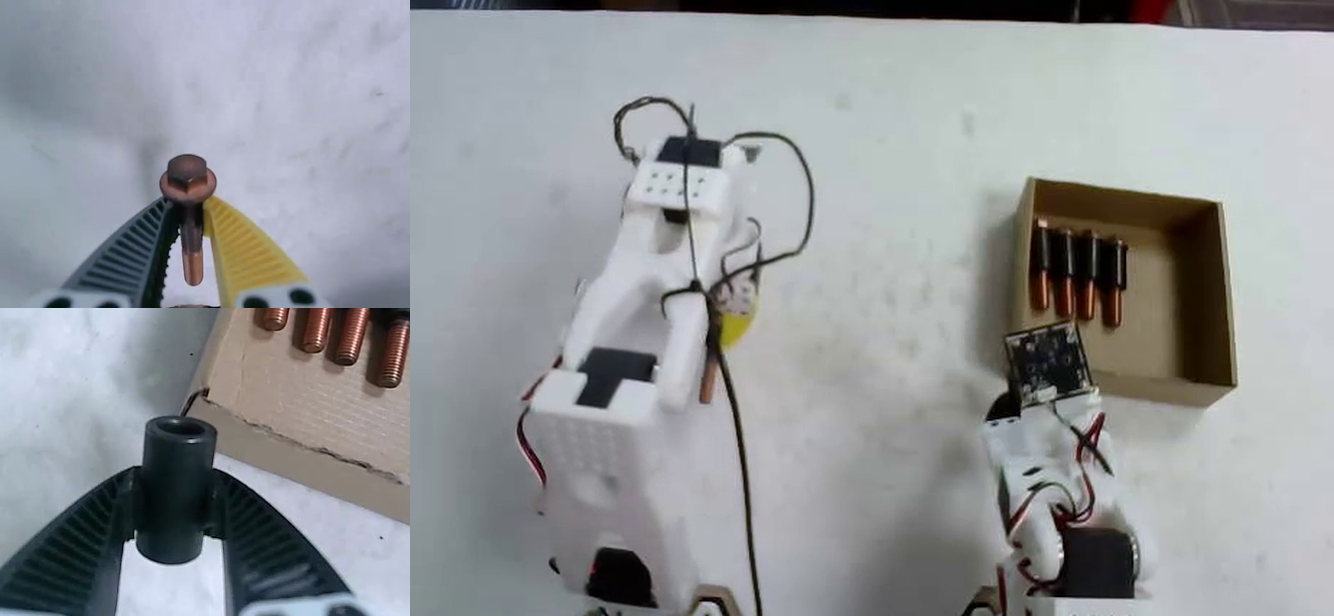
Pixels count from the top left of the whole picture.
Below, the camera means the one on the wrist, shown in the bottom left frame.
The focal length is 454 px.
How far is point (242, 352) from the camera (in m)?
0.20
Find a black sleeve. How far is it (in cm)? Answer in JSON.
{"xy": [176, 518], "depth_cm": 12.2}
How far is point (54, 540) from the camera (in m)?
0.10
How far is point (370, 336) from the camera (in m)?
0.21
